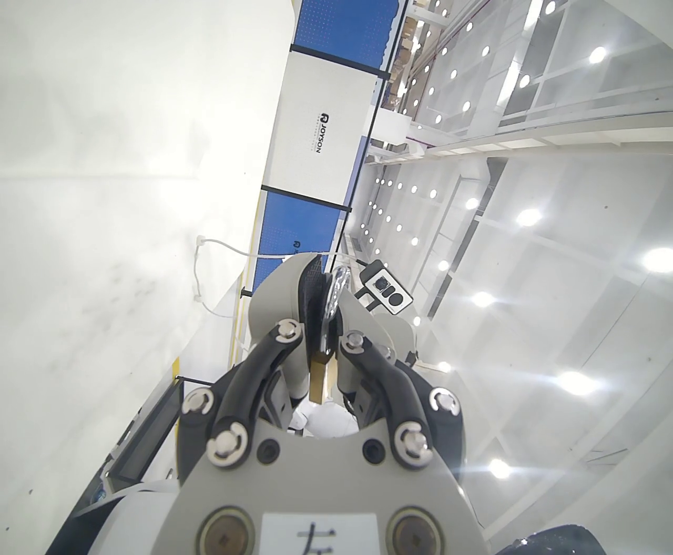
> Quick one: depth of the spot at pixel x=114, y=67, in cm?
Maybe 14.2 cm.
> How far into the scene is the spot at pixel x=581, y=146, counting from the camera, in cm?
It's roughly 505.3 cm from the lens.
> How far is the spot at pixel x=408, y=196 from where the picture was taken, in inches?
390.3 in or so.
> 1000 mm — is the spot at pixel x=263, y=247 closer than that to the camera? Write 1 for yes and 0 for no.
0
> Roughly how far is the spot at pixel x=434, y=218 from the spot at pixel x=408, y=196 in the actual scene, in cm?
roughly 145.3 cm
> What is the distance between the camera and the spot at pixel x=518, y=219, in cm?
643.8 cm or so.
